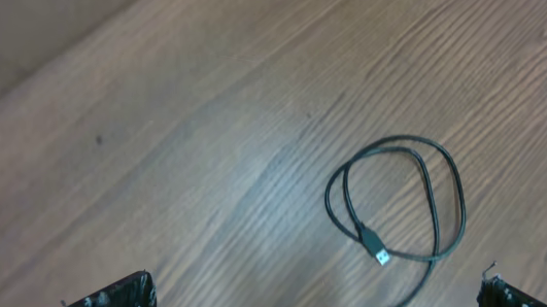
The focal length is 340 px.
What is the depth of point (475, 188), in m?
0.373
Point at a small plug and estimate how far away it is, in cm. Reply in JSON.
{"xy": [373, 242], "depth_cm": 33.9}
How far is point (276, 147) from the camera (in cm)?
36.7
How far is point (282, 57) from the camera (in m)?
0.392
